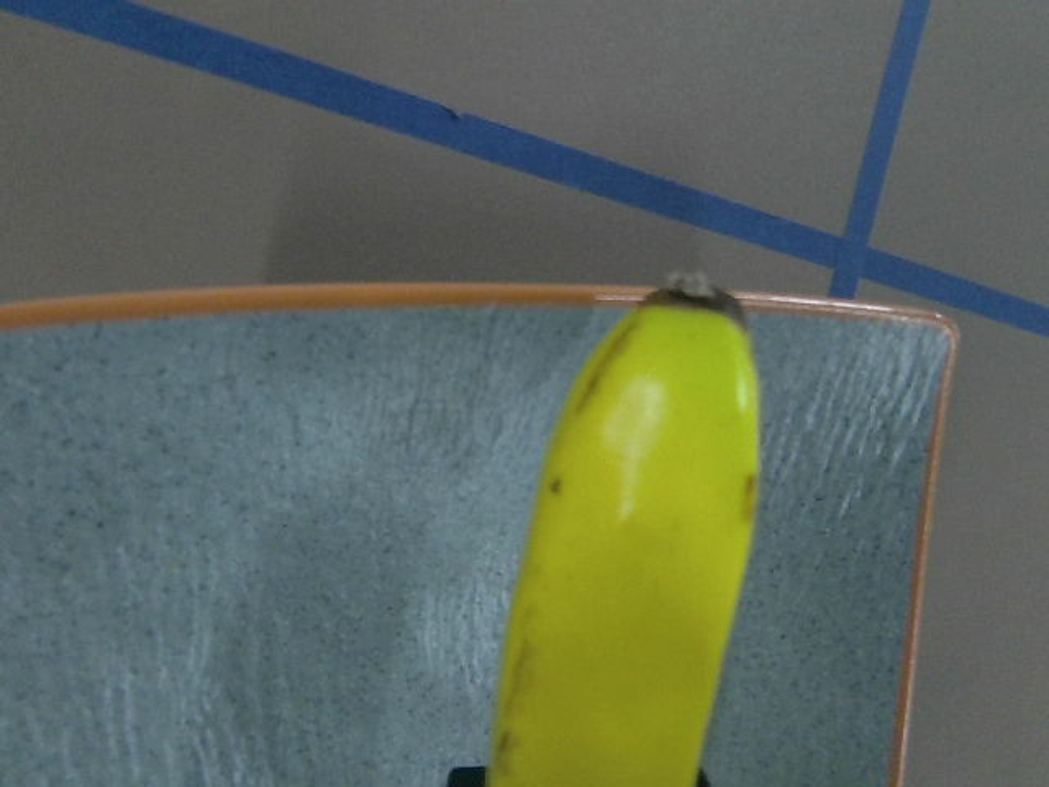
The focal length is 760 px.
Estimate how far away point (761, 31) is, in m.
0.223
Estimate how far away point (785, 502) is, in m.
0.187
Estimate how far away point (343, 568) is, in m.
0.163
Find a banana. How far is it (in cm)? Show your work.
Position in the image: (643, 520)
Edges: (533, 518), (744, 567)
Span in the image = sqrt((744 - 533)^2 + (567 - 518)^2) = 217 px
Actual span: about 3.7 cm
Distance = focal length * actual span / span in the image = 760 * 3.7 / 217 = 13.0 cm
